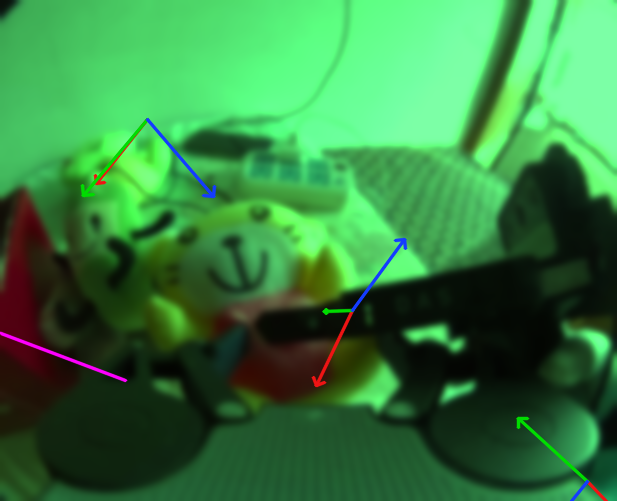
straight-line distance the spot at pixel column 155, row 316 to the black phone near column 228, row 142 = 42.4cm.
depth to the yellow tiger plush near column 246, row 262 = 16.8cm.
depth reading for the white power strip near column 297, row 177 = 39.2cm.
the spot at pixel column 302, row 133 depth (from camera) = 72.0cm.
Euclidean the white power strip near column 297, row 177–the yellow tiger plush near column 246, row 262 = 25.2cm.
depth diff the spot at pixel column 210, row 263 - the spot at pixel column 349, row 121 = -60.1cm.
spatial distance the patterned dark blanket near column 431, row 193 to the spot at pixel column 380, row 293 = 73.6cm.
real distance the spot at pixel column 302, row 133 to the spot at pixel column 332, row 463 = 77.1cm.
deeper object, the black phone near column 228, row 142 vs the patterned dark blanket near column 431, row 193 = The patterned dark blanket.
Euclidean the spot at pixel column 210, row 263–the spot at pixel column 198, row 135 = 42.7cm.
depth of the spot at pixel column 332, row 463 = 4.4cm.
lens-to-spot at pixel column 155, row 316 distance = 14.0cm.
